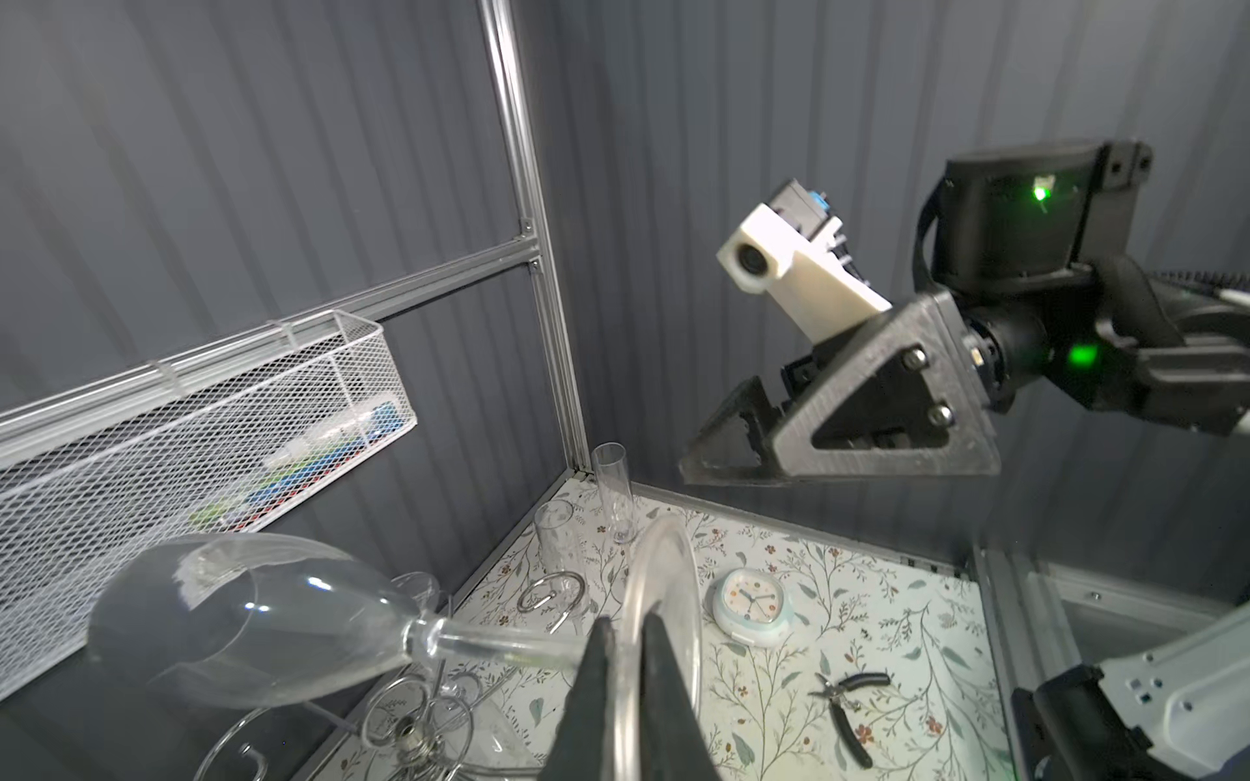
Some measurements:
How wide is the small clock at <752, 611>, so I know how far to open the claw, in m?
0.106 metres.
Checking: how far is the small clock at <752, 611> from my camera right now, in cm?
59.6 centimetres.
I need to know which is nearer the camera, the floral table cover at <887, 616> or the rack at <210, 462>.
The rack.
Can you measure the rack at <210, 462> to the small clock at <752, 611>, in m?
0.612 metres.
